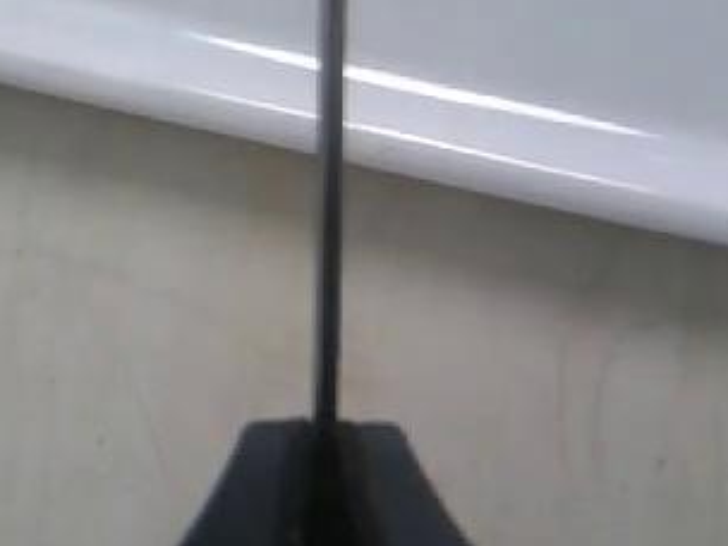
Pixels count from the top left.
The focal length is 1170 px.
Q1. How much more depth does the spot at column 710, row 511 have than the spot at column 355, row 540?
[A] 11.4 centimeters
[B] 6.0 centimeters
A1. A

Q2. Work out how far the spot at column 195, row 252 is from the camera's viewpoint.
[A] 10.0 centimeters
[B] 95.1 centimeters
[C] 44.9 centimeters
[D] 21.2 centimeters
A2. D

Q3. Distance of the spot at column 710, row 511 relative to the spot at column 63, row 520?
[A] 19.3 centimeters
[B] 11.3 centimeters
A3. B

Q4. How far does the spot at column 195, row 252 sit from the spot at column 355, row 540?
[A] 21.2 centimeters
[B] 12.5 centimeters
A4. B

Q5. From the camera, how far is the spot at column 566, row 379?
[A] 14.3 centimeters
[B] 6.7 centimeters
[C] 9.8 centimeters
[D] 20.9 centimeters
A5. D

